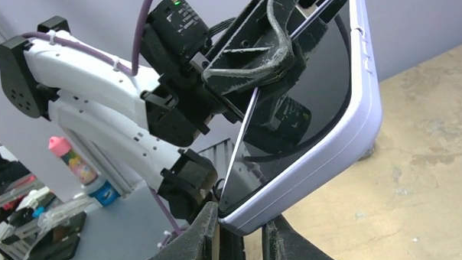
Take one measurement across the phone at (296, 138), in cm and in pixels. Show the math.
Real size ≈ 8.3 cm
Endpoints: (226, 227), (371, 45)
Size in pixels = √((371 - 226)² + (227 - 45)²) = 233 px
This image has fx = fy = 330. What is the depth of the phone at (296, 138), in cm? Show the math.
Depth = focal length × real size / size in pixels = 330 × 8.3 / 233 = 11.8 cm
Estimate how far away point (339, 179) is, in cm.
54.7
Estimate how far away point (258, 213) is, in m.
0.12
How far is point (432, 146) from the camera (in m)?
0.51
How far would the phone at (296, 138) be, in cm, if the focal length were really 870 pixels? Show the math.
Depth = focal length × real size / size in pixels = 870 × 8.3 / 233 = 31.0 cm
